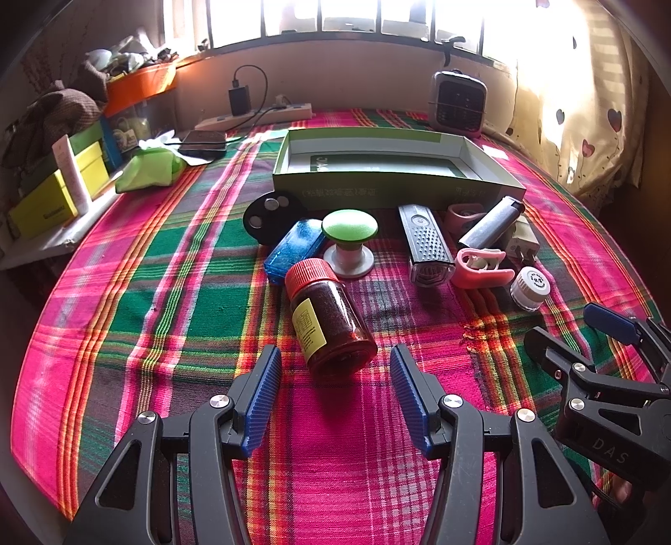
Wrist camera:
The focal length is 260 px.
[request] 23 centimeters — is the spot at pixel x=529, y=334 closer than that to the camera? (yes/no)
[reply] Yes.
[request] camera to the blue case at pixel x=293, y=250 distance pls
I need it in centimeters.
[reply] The depth is 15.7 centimeters.
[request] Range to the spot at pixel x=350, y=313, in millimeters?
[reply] About 111 millimeters from the camera.
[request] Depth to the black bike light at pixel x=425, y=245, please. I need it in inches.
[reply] It's roughly 5.9 inches from the lens.
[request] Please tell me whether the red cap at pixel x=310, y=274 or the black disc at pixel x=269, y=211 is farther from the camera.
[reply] It would be the black disc.
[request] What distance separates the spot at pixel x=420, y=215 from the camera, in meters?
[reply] Around 0.172 meters.
